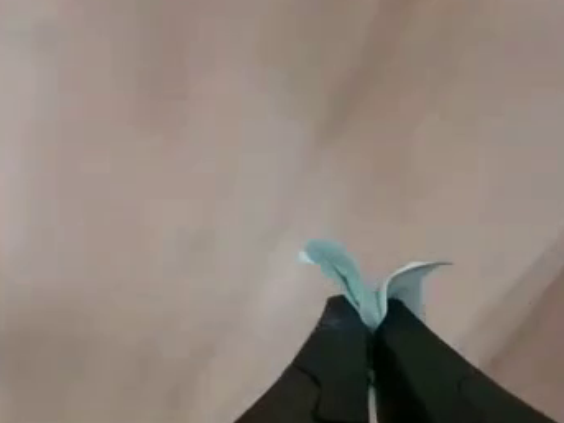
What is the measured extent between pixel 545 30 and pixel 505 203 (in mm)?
40

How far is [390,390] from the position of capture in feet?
0.26

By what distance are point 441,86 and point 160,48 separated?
6.0 cm

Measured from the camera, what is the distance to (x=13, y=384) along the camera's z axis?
19.0 cm

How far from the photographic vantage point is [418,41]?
107 millimetres

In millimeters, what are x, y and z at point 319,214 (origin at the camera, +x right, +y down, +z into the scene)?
(10, 1, 133)

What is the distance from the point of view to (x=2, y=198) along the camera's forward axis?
0.14 meters

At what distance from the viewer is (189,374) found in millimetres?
175

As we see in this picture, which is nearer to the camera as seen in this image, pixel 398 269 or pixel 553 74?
pixel 553 74

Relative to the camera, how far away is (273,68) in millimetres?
115

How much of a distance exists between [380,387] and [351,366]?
0.58 inches

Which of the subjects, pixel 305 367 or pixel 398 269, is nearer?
pixel 305 367

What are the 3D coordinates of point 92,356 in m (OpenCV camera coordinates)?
(-0.061, 0.047, 0.176)

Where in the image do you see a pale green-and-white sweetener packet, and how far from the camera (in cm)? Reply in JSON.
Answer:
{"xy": [372, 308], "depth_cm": 9.8}

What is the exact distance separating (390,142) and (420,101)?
0.037ft

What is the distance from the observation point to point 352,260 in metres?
0.13

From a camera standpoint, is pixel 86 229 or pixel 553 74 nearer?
pixel 553 74

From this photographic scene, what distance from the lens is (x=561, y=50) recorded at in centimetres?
10.4
